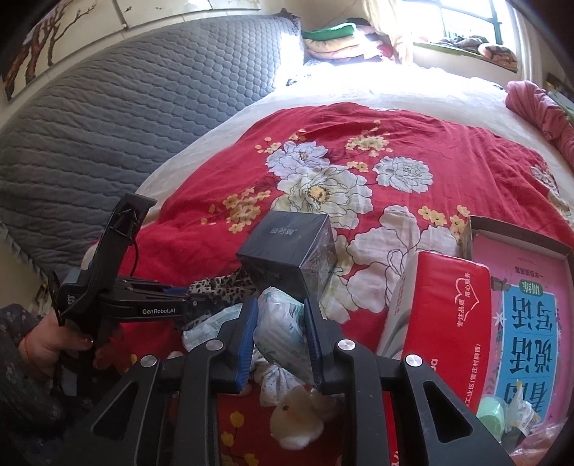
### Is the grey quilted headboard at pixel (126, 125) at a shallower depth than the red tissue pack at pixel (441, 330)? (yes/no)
No

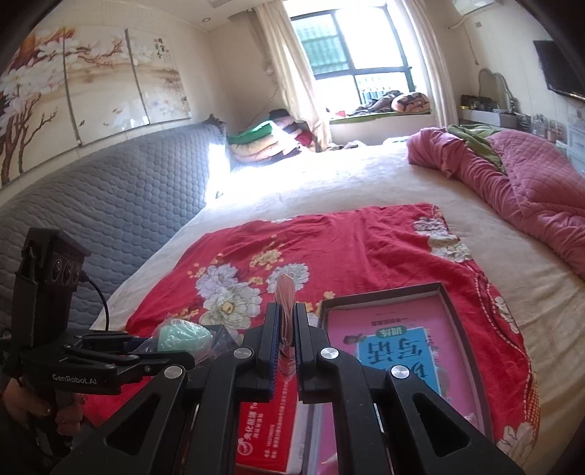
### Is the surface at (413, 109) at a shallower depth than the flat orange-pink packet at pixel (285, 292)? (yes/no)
No

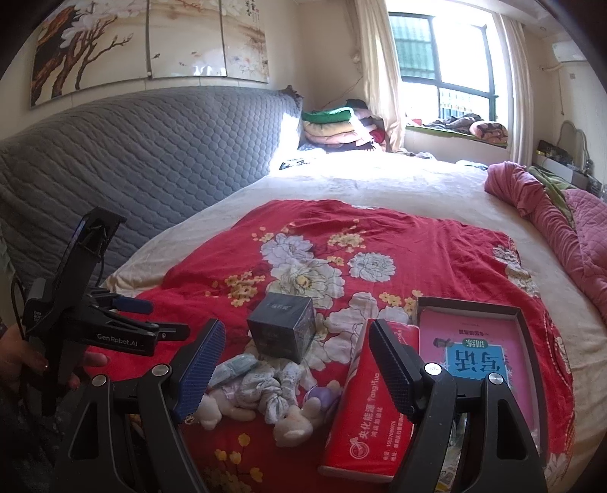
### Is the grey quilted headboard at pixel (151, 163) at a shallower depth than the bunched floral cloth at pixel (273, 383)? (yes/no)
No

